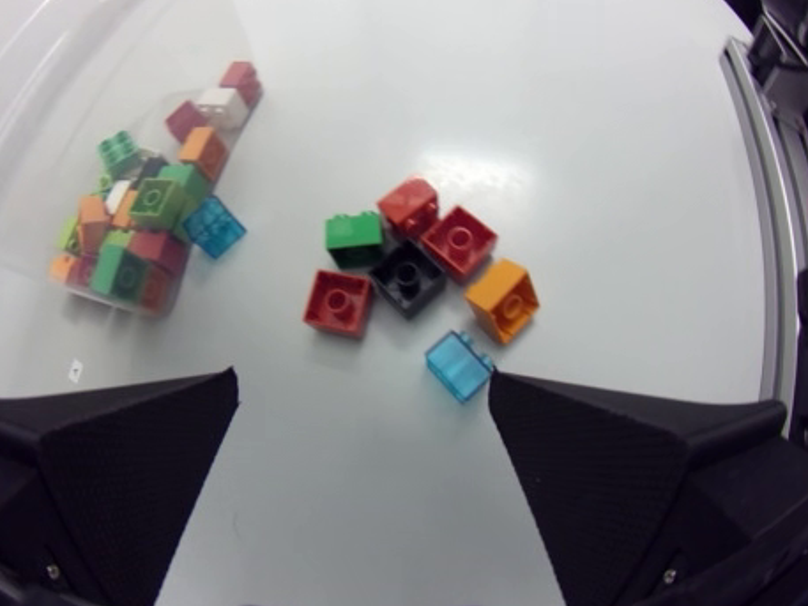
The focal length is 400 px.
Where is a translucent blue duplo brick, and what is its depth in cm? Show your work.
Pixel: (458, 366)
Opposite edges: (442, 380), (474, 350)
Size in the image = sqrt((474 - 442)**2 + (380 - 350)**2) = 44 px
True size ~ 2.2 cm
Depth = focal length * true size / size in the image = 400 * 2.2 / 44 = 20.0 cm
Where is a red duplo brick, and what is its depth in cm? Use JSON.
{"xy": [336, 310], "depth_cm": 22.0}
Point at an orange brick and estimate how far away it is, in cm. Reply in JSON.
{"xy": [503, 299], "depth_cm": 19.9}
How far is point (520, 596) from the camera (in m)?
0.161
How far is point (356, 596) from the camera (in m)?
0.179
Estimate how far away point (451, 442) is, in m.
0.203
